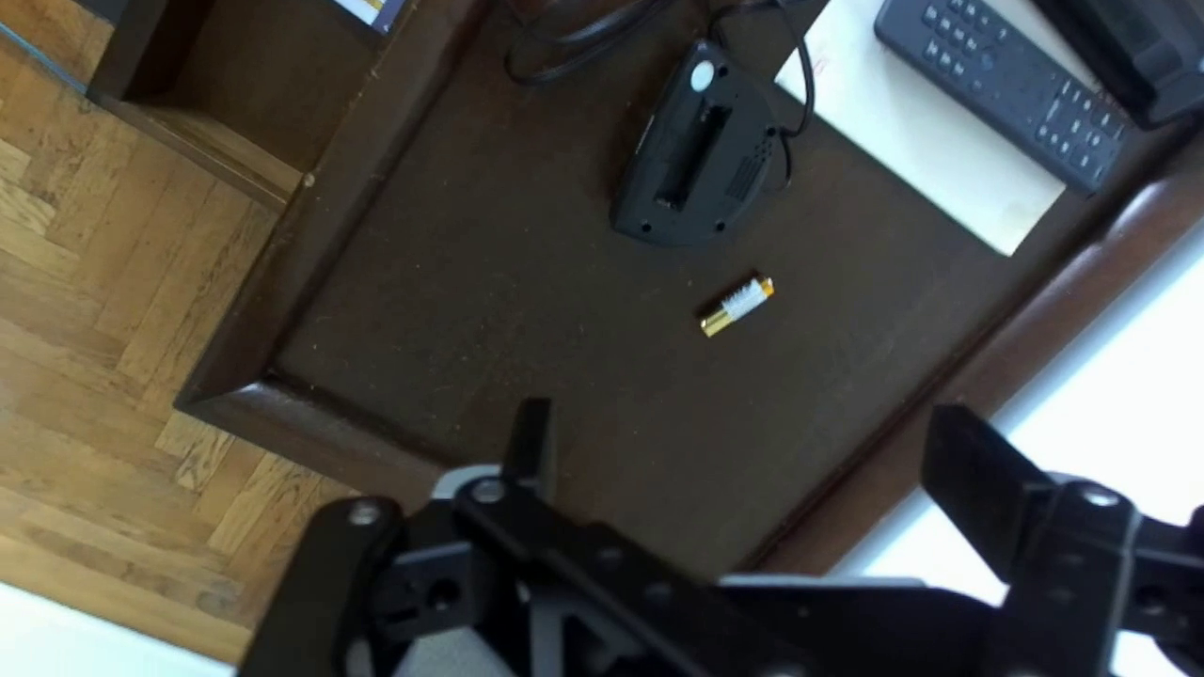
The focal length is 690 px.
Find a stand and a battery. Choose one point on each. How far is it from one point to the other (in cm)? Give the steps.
Stand: pixel (451, 282), depth ≈ 40.1 cm
Battery: pixel (737, 307), depth ≈ 41.7 cm
Offset across the image ≈ 17.0 cm
Depth offset = 41.7 - 40.1 = 1.6 cm
Straight-line distance = √(offset across the image² + depth offset²) = √(17.0² + 1.6²) = 17.1 cm
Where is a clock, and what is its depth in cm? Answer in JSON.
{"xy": [696, 150], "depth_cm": 34.5}
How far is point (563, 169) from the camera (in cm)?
38.0
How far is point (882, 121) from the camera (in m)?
0.380
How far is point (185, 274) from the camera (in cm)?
108.2
